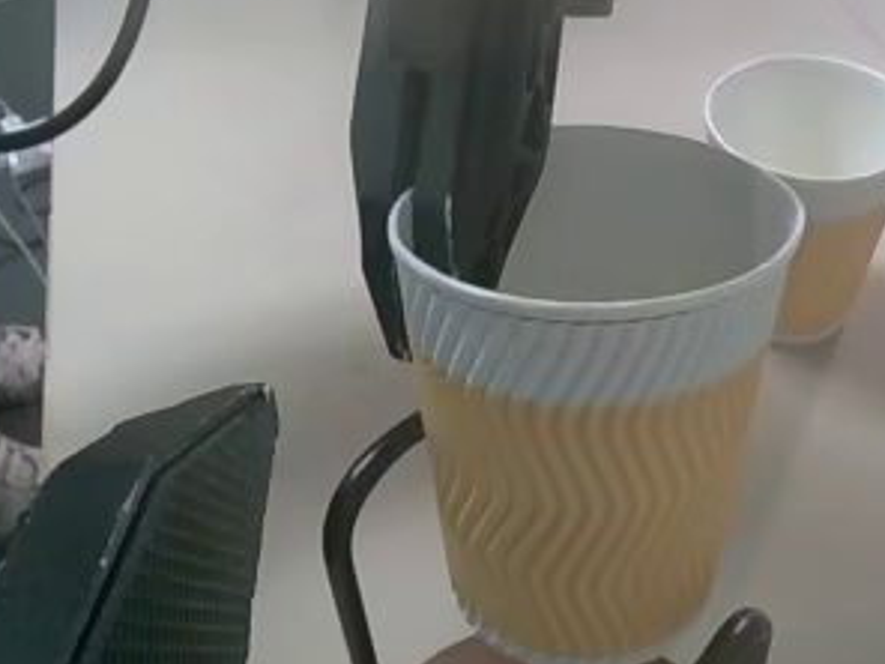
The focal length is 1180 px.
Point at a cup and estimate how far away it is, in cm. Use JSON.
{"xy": [587, 387], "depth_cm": 18.4}
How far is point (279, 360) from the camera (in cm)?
43.1
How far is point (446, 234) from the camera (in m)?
0.20
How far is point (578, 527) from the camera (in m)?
0.20
